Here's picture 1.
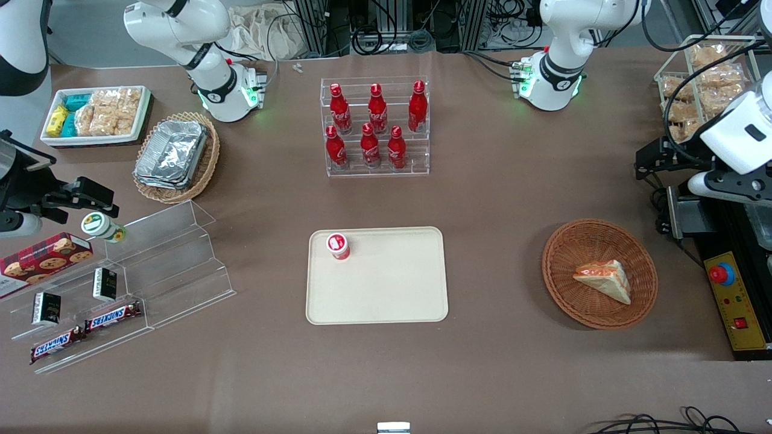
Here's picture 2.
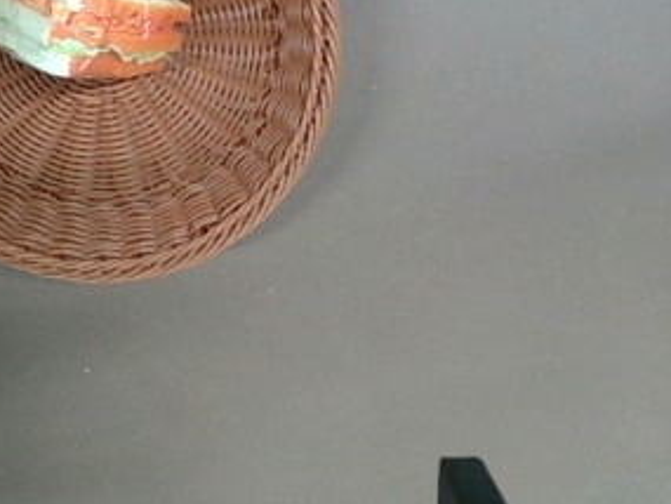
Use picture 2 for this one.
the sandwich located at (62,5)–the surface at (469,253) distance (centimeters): 32.9
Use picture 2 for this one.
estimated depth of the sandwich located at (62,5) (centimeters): 44.5
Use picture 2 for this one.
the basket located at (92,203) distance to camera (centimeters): 59.1
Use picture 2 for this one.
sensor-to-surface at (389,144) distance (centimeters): 61.6
